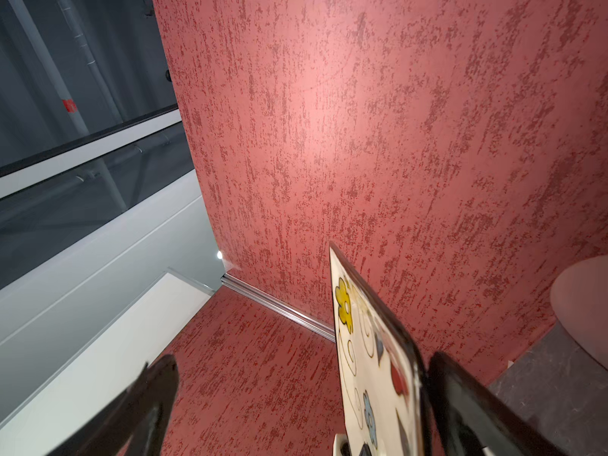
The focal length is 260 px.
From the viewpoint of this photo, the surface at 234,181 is 28.8in away.
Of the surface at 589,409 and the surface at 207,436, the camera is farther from the surface at 207,436.
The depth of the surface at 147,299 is 41.6in.
